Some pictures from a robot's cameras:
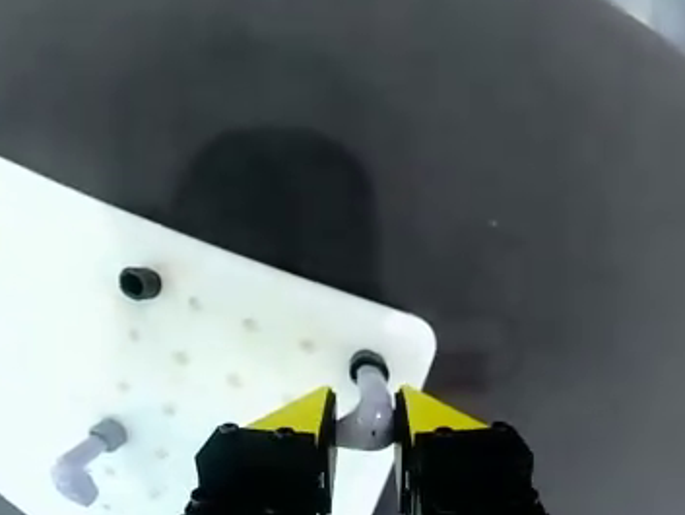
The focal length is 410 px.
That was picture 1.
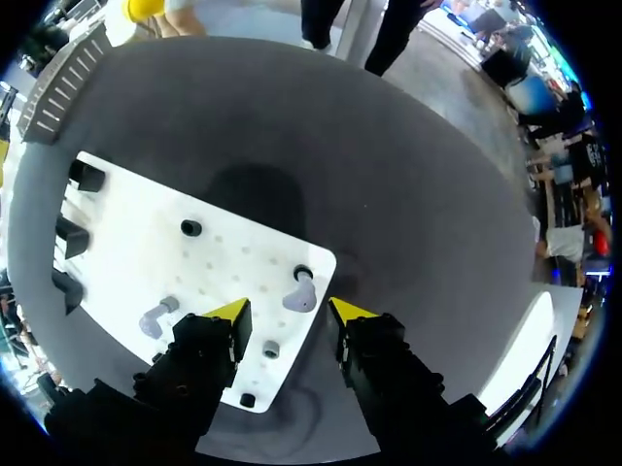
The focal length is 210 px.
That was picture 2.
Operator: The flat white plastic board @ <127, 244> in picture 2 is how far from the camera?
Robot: 0.12 metres.
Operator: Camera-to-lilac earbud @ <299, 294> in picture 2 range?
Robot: Somewhere near 0.10 metres.
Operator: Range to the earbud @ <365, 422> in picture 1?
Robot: Approximately 0.09 metres.
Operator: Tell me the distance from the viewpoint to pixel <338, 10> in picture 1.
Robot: Roughly 0.14 metres.
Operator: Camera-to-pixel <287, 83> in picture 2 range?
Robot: 0.14 metres.
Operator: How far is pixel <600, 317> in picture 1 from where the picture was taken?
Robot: Roughly 0.13 metres.
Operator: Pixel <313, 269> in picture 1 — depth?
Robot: Pixel <313, 269> in picture 1 sits about 0.13 metres away.
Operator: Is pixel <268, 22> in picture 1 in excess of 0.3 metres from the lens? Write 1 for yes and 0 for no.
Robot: 0
